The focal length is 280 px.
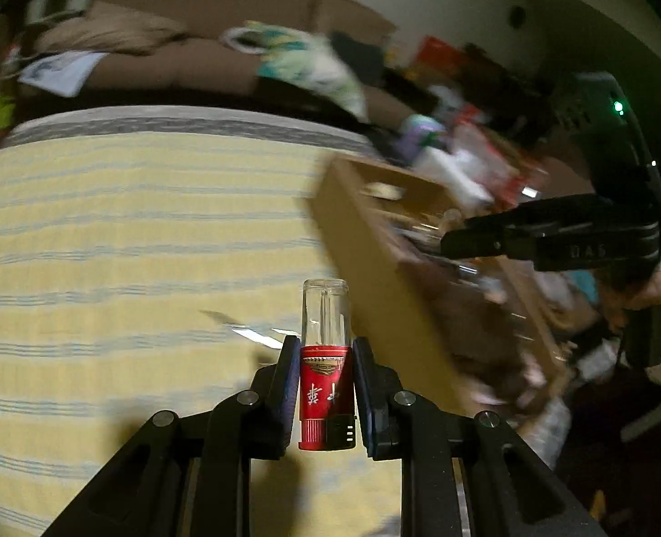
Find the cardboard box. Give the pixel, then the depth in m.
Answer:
(373, 253), 0.246 m

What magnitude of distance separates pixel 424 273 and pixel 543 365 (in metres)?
0.232

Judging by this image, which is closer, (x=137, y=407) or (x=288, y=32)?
(x=137, y=407)

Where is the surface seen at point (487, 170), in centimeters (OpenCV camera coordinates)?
(36.5, -22.8, 55.1)

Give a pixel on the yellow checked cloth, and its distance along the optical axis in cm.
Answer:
(122, 262), 19.9 cm

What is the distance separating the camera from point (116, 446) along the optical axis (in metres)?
0.116

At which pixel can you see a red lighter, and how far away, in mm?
(326, 390), 102 mm

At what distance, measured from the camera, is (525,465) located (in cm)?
4.5

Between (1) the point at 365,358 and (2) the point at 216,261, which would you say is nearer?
(1) the point at 365,358

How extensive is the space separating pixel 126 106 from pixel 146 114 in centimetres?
6.0

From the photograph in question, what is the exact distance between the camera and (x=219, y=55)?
2.382ft

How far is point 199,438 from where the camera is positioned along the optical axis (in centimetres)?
6.1

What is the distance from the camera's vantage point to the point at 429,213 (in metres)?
0.444

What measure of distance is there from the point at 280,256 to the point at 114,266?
0.554 ft

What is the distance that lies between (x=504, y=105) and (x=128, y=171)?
2959 millimetres

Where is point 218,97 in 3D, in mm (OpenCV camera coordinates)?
(-376, -584, 771)

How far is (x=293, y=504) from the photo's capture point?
145 mm

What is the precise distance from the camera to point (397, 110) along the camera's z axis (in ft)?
3.995

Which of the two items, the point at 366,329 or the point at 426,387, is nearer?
the point at 426,387

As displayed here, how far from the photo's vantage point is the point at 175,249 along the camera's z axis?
23.5cm
